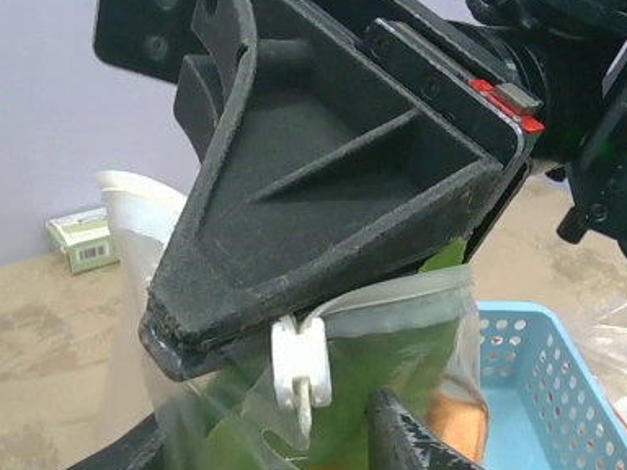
Along the camera's viewing axis, point (x=144, y=322) is 10.6 centimeters out.
Along the camera's viewing axis, point (x=603, y=90) is 22.8 centimeters out.
Along the camera's viewing axis, point (x=69, y=351) is 52.2 centimeters out.
Along the camera's viewing axis, point (x=356, y=454) is 14.2 centimeters out.
